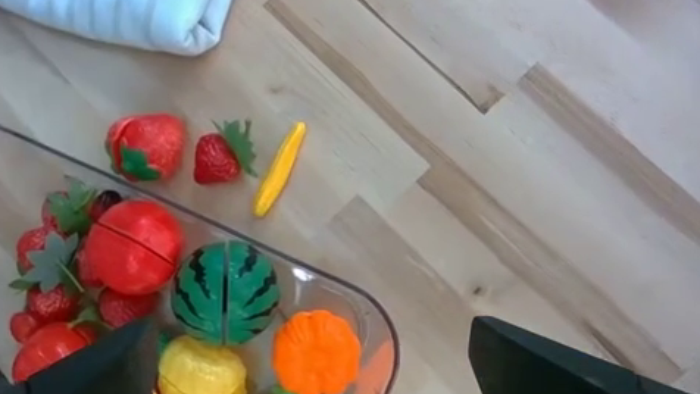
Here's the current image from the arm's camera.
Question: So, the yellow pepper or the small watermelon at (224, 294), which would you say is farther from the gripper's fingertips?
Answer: the yellow pepper

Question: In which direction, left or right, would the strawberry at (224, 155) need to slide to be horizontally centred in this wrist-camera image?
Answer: right

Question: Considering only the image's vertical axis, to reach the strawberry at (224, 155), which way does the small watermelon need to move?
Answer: up

